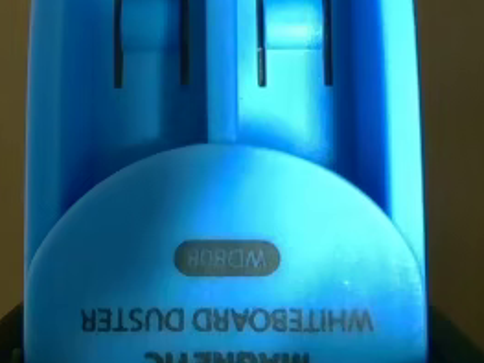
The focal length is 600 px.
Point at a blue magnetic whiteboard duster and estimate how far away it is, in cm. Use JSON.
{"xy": [225, 325], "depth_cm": 7.0}
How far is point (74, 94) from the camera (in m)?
0.082
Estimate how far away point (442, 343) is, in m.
0.075
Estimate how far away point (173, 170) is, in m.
0.073
